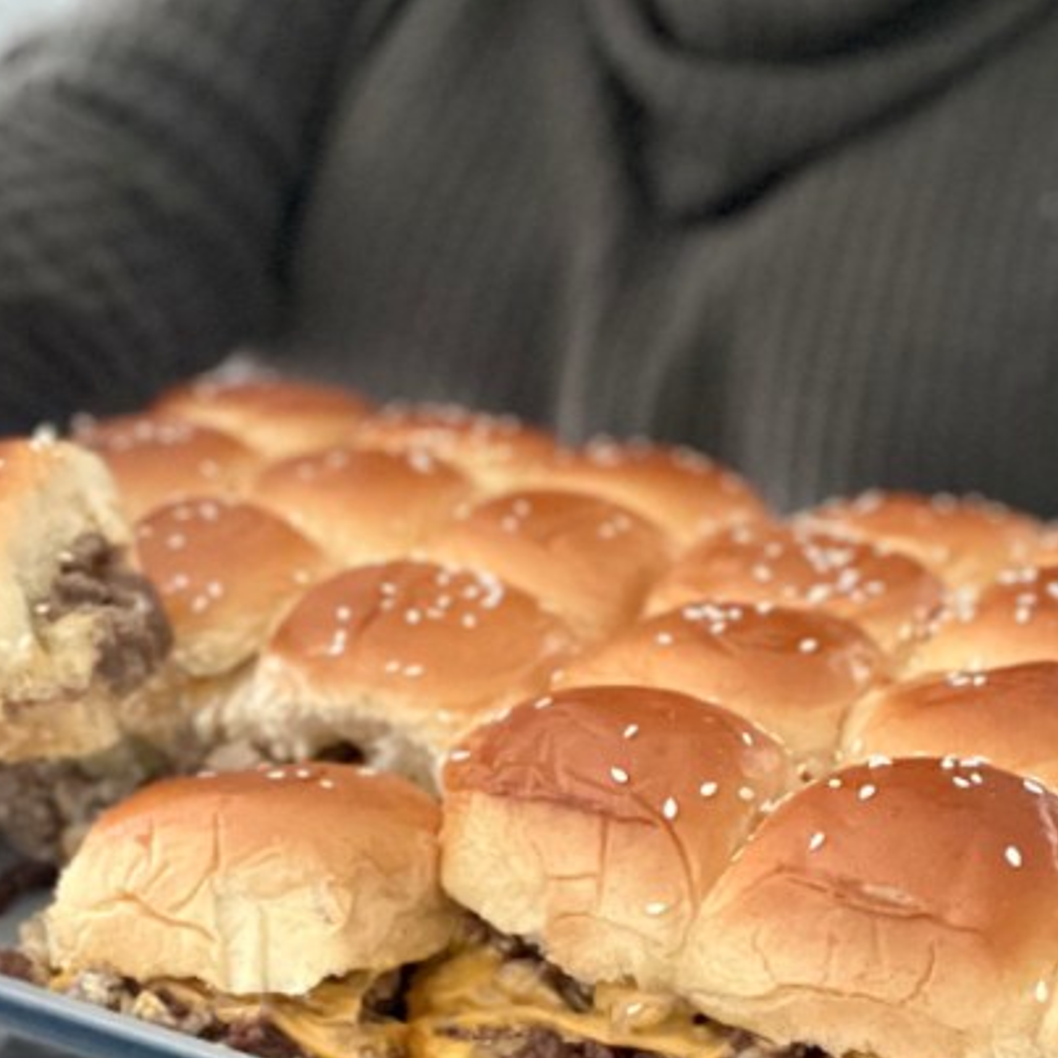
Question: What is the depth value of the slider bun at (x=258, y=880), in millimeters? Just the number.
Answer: 536

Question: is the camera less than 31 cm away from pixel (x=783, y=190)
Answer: No.

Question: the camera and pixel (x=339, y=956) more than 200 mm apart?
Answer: Yes.

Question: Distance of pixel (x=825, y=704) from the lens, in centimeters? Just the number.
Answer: 58.9

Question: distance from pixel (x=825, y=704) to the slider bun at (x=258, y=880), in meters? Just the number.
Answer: 0.115

